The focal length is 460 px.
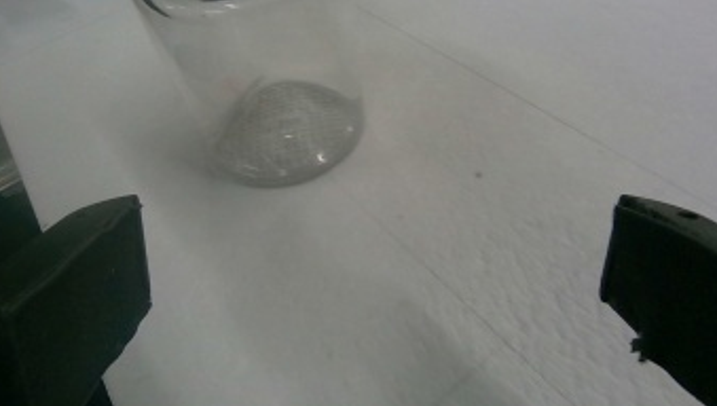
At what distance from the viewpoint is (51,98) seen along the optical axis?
243 millimetres

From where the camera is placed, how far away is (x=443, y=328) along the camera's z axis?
6.04 inches

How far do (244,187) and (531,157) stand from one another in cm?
12.1

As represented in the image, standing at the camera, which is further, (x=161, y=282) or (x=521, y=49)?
(x=521, y=49)

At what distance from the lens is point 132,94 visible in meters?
0.239

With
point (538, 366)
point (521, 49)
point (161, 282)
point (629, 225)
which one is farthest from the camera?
point (521, 49)

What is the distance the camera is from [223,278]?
171 mm

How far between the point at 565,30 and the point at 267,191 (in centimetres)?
17.4

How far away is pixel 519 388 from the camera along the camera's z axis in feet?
0.464

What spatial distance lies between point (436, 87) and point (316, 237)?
98 millimetres

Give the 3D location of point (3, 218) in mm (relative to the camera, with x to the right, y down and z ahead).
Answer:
(-159, 7, 196)

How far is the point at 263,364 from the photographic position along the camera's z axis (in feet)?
0.496

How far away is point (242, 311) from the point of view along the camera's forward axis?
0.163 meters

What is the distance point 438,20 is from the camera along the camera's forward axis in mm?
255

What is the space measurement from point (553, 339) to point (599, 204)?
0.058m

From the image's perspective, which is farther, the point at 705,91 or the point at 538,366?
the point at 705,91

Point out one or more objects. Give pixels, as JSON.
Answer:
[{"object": "jar", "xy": [254, 66]}]

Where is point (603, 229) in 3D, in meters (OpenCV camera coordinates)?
(0.087, 0.009, 0.170)
